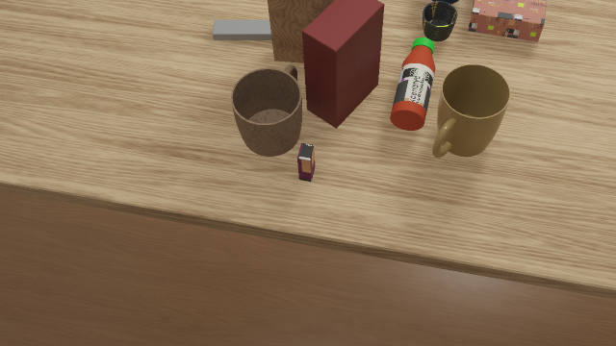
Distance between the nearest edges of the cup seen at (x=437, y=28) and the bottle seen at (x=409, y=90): 2.5 cm
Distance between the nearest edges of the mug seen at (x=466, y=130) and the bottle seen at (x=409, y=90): 1.5 cm
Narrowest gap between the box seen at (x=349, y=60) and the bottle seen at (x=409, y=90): 2.7 cm
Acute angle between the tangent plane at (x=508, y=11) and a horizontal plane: 0 deg
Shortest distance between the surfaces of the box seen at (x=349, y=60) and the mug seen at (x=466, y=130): 9.7 cm
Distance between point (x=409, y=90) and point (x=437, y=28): 12.6 cm
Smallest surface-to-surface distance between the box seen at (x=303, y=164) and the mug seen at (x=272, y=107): 2.4 cm
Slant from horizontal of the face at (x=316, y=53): 90 deg
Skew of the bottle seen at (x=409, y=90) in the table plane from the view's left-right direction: 76 deg
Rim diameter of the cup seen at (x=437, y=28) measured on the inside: 4.5 cm
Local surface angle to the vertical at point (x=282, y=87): 2 deg
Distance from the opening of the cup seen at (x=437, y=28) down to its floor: 3.1 cm
